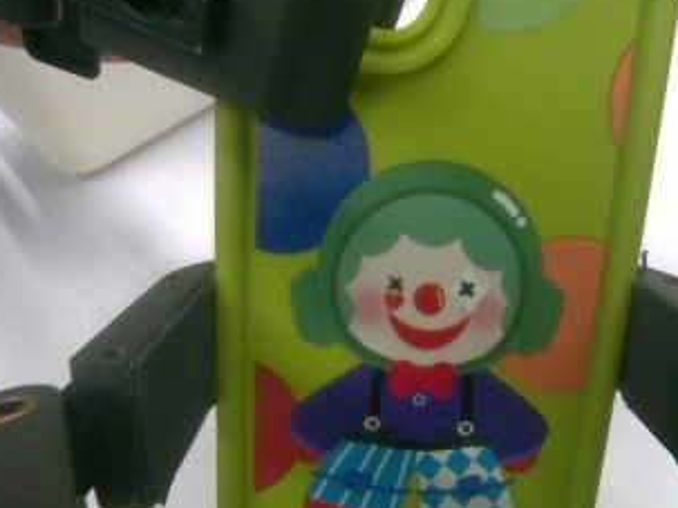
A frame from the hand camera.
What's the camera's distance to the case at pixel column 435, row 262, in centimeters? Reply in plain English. Close to 7.6cm.
